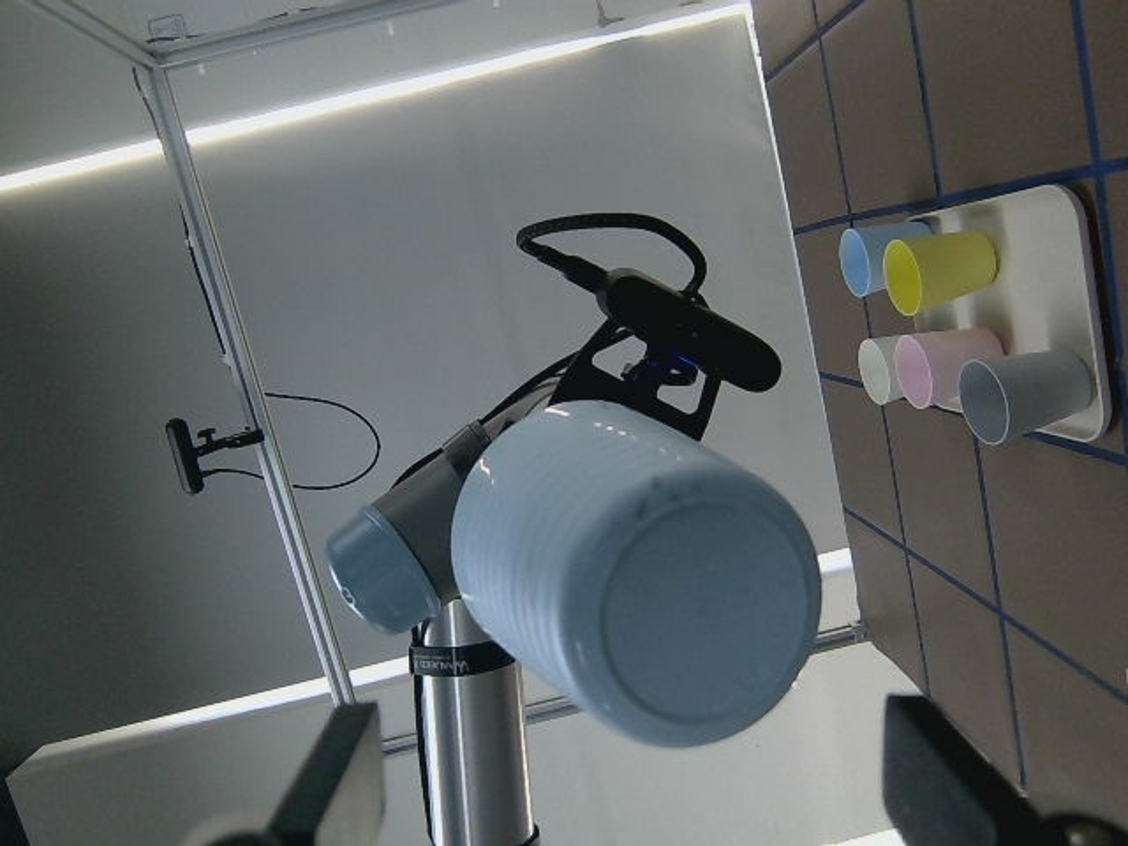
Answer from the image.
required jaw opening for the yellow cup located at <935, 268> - 6.4 centimeters
